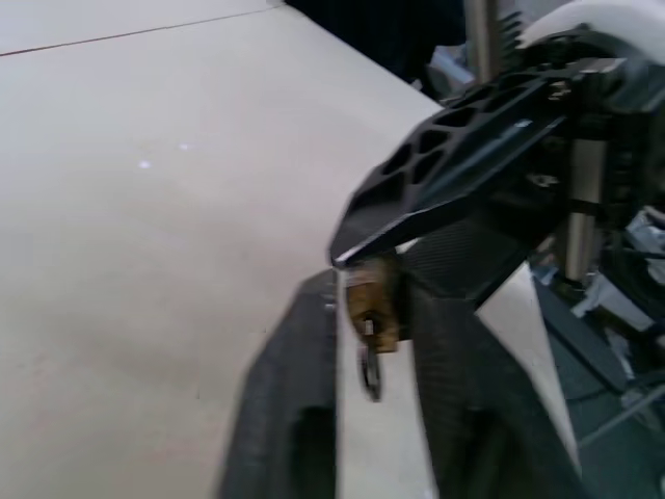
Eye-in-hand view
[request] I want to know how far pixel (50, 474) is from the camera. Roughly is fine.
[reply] 10 centimetres
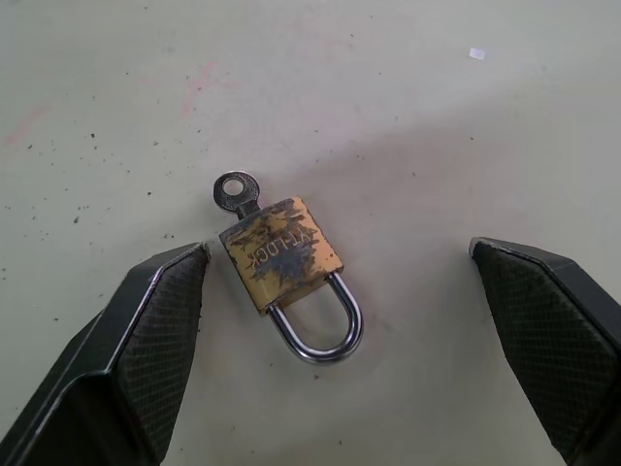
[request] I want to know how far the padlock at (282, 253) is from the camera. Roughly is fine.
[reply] 9 centimetres
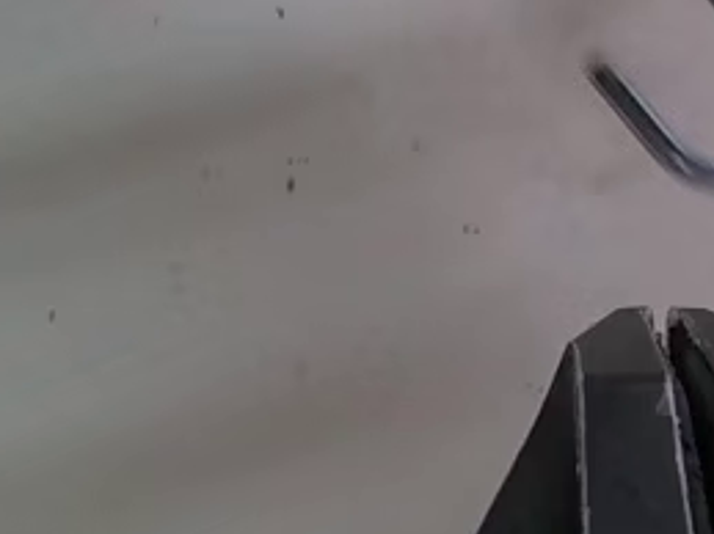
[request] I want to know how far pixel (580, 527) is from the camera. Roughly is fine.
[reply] 7 centimetres
